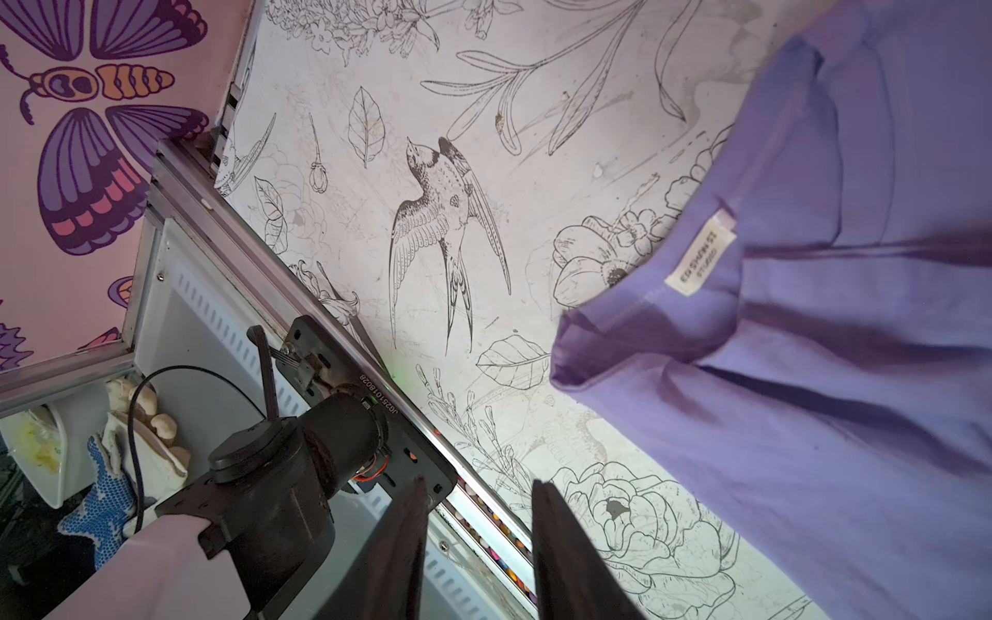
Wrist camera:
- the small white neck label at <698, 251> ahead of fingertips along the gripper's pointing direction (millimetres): 122
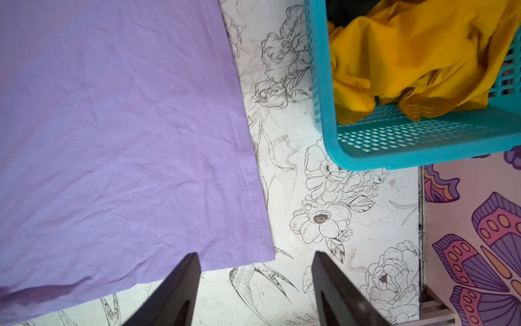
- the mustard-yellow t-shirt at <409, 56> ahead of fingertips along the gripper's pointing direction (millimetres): 134
